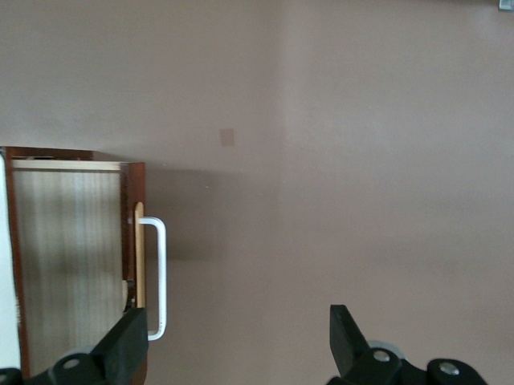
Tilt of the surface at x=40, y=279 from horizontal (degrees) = 27°
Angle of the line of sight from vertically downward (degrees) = 8°
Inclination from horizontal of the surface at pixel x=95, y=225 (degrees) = 5°
